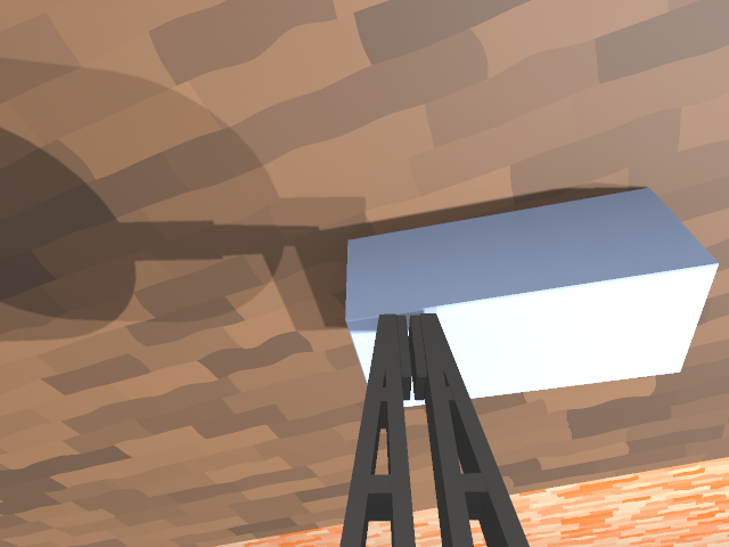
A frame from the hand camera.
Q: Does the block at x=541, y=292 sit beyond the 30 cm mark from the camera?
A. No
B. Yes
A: A. No
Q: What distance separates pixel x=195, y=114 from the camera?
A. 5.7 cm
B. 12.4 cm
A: B. 12.4 cm
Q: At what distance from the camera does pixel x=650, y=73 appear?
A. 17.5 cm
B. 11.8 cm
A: B. 11.8 cm
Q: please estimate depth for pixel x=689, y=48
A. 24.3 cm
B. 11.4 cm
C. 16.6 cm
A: B. 11.4 cm
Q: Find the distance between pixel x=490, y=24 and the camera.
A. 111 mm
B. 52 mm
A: A. 111 mm
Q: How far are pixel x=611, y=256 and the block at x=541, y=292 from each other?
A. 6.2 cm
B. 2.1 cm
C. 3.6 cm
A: B. 2.1 cm
